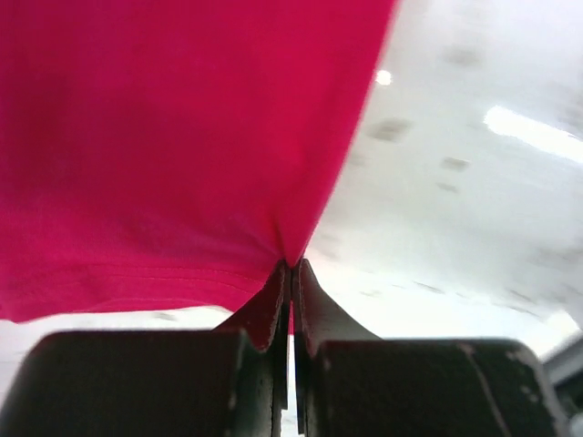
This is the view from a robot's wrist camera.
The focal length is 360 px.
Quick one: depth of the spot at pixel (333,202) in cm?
14.9cm
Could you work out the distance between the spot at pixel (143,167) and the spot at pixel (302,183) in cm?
5.7cm
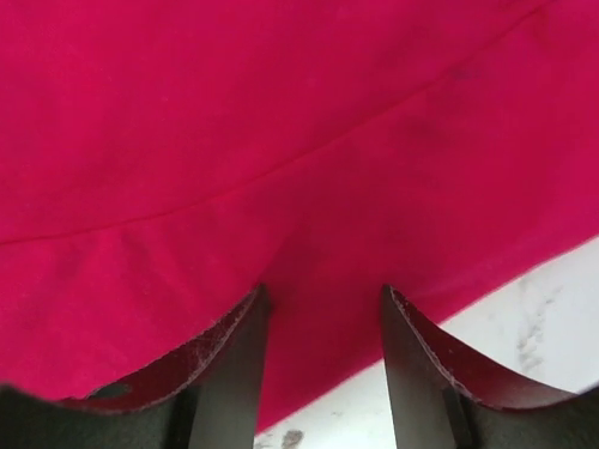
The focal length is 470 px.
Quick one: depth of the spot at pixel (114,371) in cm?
14.8cm
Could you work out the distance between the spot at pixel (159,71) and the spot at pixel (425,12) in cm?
7.7cm
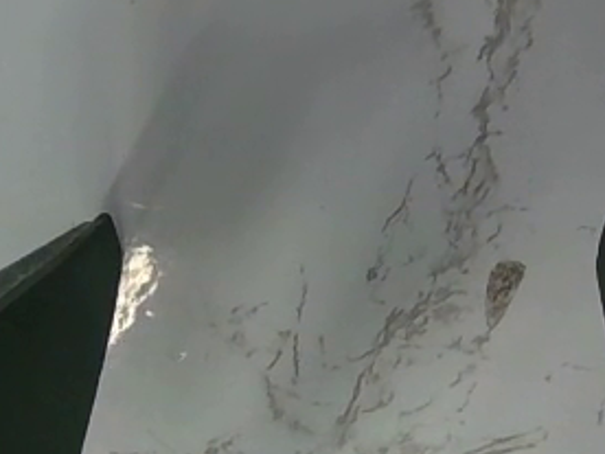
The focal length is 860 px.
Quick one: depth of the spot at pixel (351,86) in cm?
14.9cm
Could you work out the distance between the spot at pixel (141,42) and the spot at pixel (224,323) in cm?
5.6cm
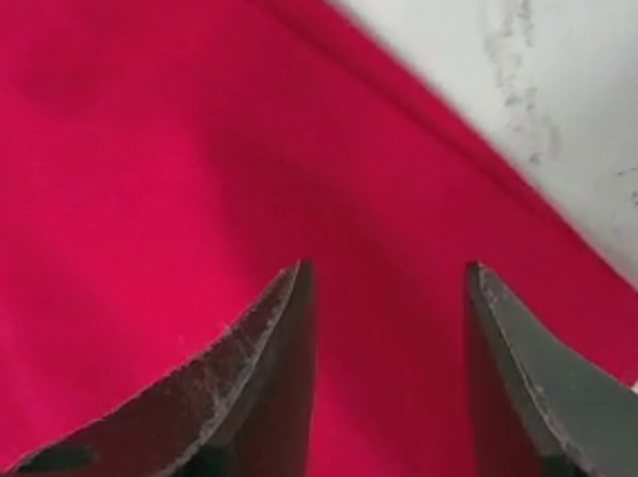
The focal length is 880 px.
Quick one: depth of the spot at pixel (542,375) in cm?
9.7cm
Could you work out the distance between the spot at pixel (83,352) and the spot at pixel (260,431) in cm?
15.6cm
